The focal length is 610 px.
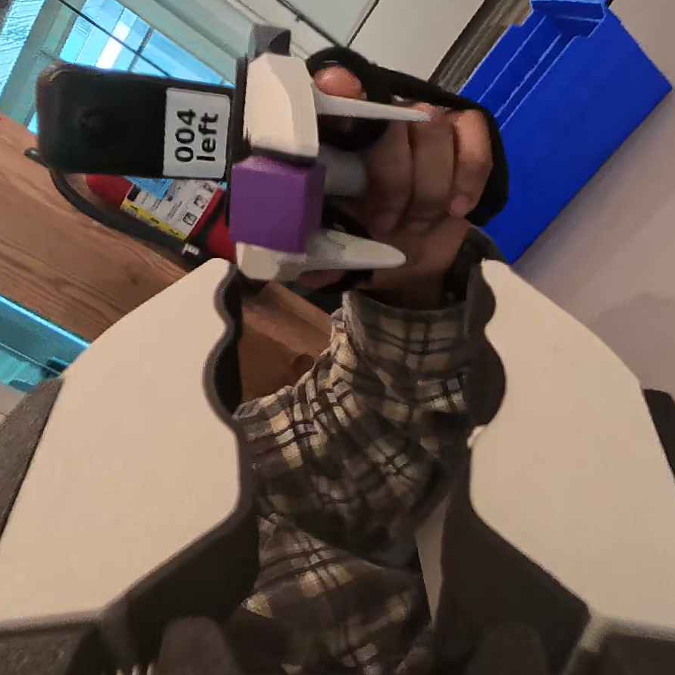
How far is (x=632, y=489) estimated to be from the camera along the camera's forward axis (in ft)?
0.25

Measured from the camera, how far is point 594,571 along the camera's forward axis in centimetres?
6.6

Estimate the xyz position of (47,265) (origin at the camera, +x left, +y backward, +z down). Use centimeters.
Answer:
(40.6, -86.8, -10.5)

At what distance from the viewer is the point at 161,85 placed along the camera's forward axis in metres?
0.27

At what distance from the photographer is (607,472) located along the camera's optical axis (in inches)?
3.05

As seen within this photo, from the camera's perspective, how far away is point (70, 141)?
258 mm

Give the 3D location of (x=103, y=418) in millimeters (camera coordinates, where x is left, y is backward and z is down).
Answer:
(32, -86, 11)

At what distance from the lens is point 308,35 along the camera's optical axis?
15.413ft

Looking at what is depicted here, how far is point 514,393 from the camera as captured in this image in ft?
0.29

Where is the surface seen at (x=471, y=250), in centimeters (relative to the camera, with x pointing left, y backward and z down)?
(-6.9, -31.0, -4.6)

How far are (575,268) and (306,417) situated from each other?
252 millimetres

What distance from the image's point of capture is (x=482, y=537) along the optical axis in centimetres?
7.0

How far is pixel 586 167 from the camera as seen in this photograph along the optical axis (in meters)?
0.54
